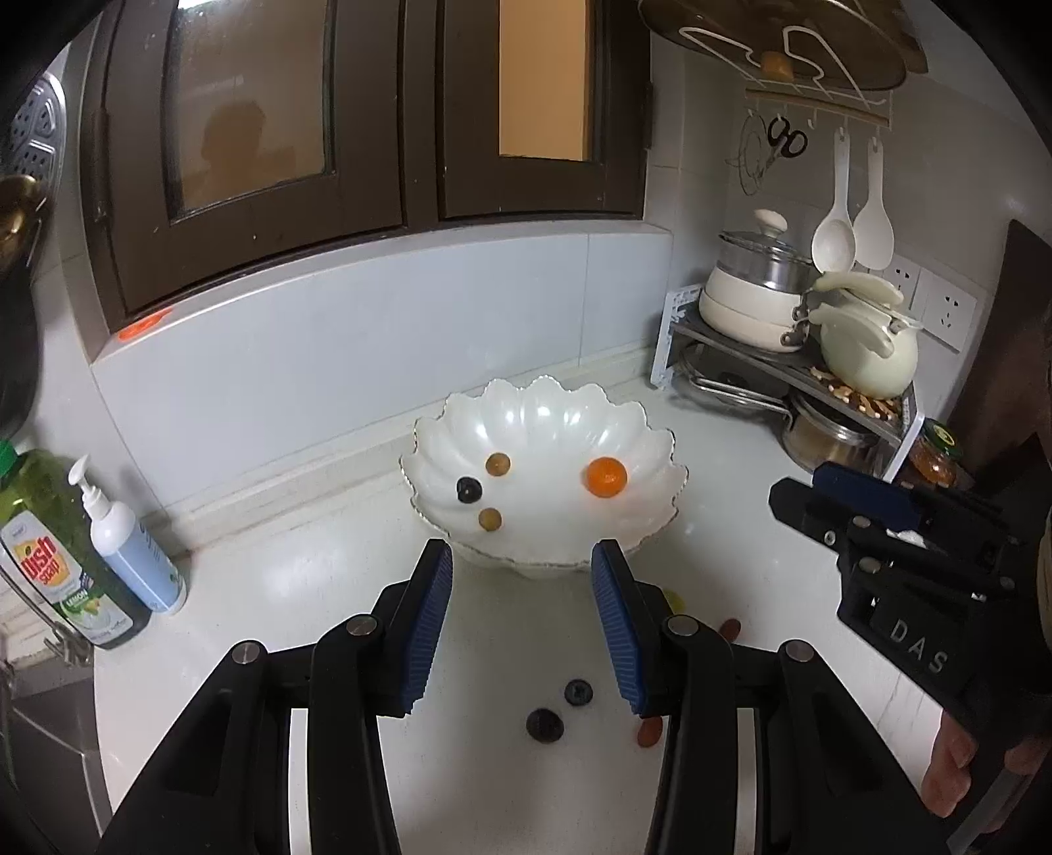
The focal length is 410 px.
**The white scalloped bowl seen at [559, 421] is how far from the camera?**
Depth: 50.8 cm.

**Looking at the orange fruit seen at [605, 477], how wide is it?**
Close to 4.6 cm.

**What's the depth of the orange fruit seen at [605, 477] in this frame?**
Close to 42.2 cm.

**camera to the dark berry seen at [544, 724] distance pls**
23.7 cm from the camera.

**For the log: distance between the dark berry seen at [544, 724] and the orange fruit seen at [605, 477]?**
25.7 cm

